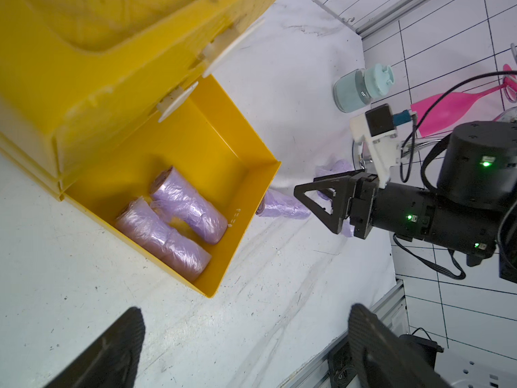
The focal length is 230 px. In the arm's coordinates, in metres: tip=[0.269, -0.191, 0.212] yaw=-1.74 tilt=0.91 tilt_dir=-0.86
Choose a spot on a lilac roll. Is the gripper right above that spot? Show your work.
Lilac roll: pixel (139, 223)
Spot straight below the gripper: (122, 262)
Gap right in the image ≈ 0.004 m
Gap up in the image ≈ 0.038 m
Image right, in the arm's axes = (cos(yaw), sin(yaw)) = (cos(-1.74), sin(-1.74)) = (-0.168, -0.986)
Image up, in the arm's axes = (-sin(yaw), cos(yaw)) = (0.986, -0.168)
Move = gap right * image right + gap up * image up = 0.004 * (-0.168, -0.986) + 0.038 * (0.986, -0.168) = (0.037, -0.010) m
Target = tip + move = (0.269, -0.191) + (0.037, -0.010) = (0.306, -0.201) m
Length of the move = sqrt(0.037^2 + (-0.010)^2) = 0.038 m
Lined up (within 0.02 m)? 0.038 >= 0.02, so no
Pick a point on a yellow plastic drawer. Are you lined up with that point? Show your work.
Yellow plastic drawer: pixel (55, 61)
Spot straight below the gripper: (122, 262)
Gap right in the image ≈ -0.067 m
Gap up in the image ≈ 0.063 m
Image right, in the arm's axes = (cos(yaw), sin(yaw)) = (cos(-1.74), sin(-1.74)) = (-0.168, -0.986)
Image up, in the arm's axes = (-sin(yaw), cos(yaw)) = (0.986, -0.168)
Move = gap right * image right + gap up * image up = -0.067 * (-0.168, -0.986) + 0.063 * (0.986, -0.168) = (0.073, 0.055) m
Target = tip + move = (0.269, -0.191) + (0.073, 0.055) = (0.342, -0.136) m
Length of the move = sqrt(0.073^2 + 0.055^2) = 0.091 m
Lined up (within 0.02 m)? 0.091 >= 0.02, so no
